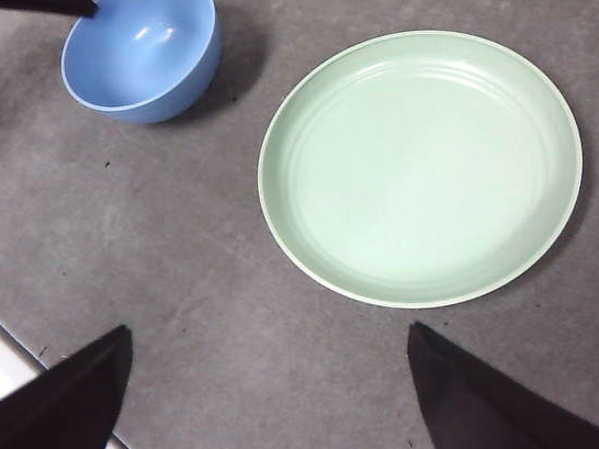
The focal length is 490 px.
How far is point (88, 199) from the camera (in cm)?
41.6
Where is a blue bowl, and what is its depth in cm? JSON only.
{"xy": [140, 60], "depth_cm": 45.2}
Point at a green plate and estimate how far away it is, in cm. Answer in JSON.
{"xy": [420, 163], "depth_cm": 34.3}
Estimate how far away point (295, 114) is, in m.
0.37
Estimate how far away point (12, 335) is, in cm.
38.5
